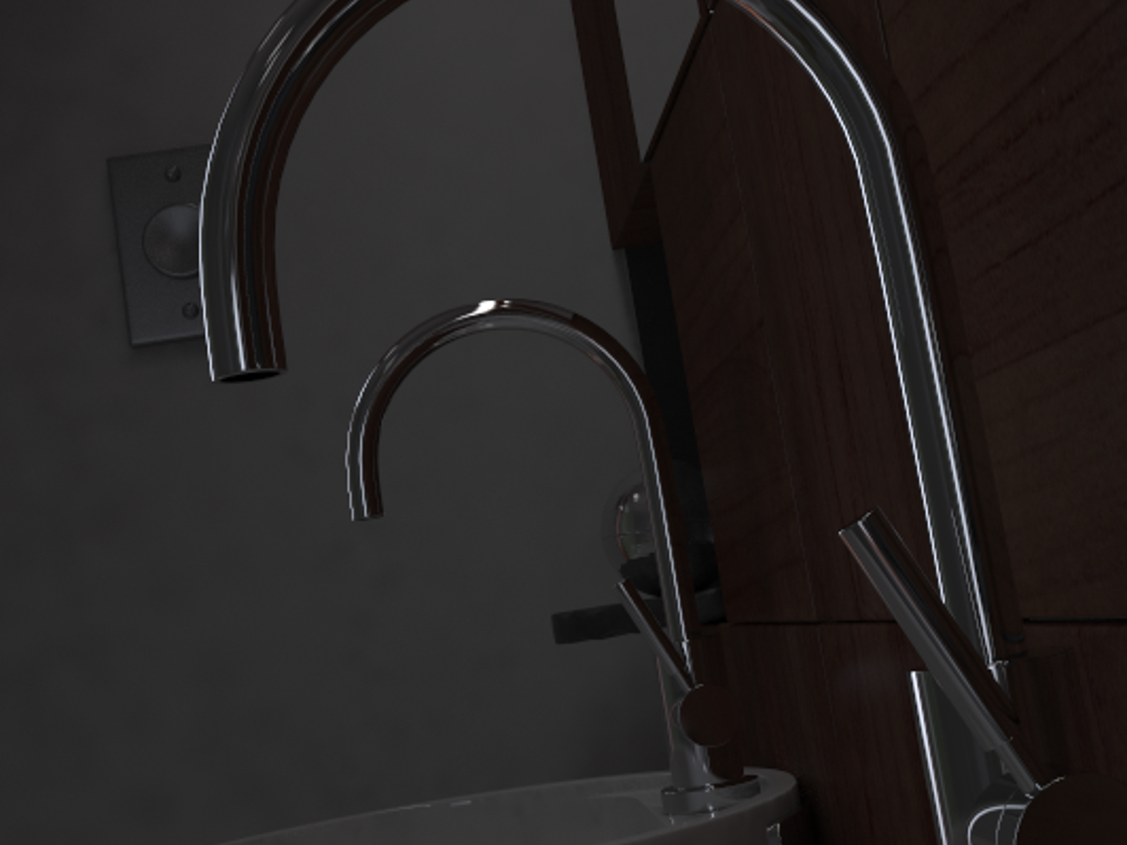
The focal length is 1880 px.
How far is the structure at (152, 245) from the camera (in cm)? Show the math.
Opposite edges: (156, 151), (179, 340)
True size: about 16.0 cm
Size in pixels = sqrt((179 - 156)^2 + (340 - 151)^2) = 190 px
Depth = focal length * true size / size in pixels = 1880 * 16.0 / 190 = 158.3 cm
